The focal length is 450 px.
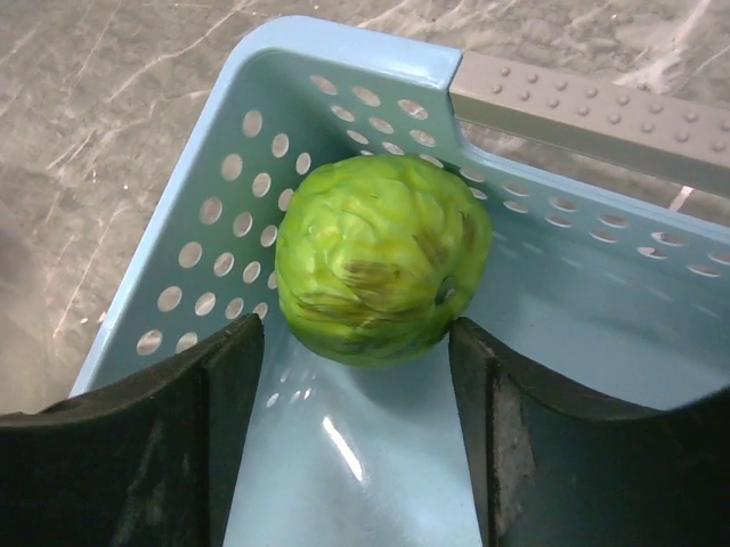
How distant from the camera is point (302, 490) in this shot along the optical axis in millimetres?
184

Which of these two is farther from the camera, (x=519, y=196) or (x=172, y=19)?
(x=172, y=19)

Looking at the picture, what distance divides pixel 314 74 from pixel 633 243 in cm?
11.0

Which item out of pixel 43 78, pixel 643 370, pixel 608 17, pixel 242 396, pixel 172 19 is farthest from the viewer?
pixel 43 78

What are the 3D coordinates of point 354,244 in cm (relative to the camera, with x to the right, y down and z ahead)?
(-0.5, -0.7, 11.9)

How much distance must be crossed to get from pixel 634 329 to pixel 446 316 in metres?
0.072

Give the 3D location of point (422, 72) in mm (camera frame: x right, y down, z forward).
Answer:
(12, -48, 108)

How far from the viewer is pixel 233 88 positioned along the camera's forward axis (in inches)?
4.99

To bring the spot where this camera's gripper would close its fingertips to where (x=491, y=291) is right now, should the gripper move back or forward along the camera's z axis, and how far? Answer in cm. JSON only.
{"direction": "forward", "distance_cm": 2.4}

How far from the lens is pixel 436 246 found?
122 mm

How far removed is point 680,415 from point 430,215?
87 millimetres

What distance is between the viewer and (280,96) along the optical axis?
5.45 inches

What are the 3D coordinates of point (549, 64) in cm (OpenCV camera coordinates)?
(7.2, -8.4, 18.1)

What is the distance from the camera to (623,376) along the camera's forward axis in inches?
6.09

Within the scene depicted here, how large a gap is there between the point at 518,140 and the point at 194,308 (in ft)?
0.451

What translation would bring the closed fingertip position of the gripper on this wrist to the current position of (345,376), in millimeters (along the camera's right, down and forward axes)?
(-9, 27, 37)

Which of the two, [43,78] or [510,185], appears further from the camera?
[43,78]

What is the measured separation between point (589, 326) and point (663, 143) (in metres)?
0.086

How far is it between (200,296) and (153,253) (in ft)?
0.088

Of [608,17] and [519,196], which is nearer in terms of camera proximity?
[519,196]

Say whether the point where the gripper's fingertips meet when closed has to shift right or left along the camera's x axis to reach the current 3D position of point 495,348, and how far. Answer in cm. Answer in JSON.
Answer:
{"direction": "right", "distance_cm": 3.3}

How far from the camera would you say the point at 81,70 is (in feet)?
0.887

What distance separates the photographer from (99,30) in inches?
10.65

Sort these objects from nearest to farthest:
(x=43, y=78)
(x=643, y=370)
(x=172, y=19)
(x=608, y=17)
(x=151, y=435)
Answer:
1. (x=151, y=435)
2. (x=643, y=370)
3. (x=608, y=17)
4. (x=172, y=19)
5. (x=43, y=78)

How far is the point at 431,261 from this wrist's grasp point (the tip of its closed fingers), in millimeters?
39

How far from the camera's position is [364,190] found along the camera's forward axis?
0.123 metres

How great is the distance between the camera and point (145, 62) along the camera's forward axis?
0.834ft
